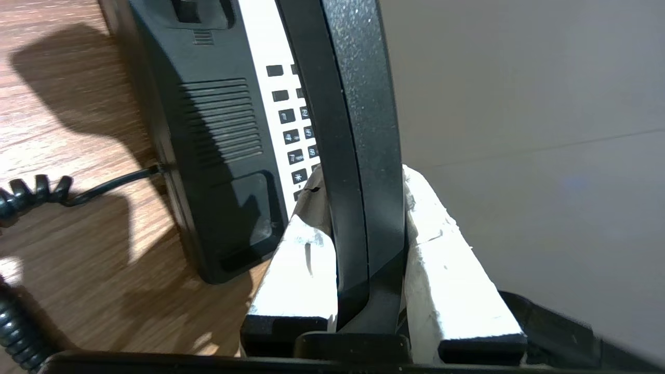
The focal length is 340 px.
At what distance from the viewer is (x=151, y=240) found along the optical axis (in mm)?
232

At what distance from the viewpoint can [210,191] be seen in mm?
225

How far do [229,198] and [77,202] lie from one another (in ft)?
0.288

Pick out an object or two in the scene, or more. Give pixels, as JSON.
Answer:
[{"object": "handset", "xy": [364, 130]}]

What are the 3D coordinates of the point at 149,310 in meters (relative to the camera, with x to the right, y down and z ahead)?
(-0.123, 0.080, 0.226)

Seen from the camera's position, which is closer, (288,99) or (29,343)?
(29,343)

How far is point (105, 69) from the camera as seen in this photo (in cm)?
21.9

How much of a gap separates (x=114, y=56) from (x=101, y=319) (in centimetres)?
17.0

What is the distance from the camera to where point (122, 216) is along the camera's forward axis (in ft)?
0.731

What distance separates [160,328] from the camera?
0.229m

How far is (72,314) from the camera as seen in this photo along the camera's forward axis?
20.0cm

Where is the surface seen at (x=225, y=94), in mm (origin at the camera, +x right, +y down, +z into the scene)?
(-72, -66, 228)

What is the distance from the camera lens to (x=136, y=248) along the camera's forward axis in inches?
8.91

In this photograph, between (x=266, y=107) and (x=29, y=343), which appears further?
(x=266, y=107)

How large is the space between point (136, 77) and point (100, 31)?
4.4cm

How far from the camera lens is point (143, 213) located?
0.758 ft

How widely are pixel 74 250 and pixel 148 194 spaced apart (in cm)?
5.4
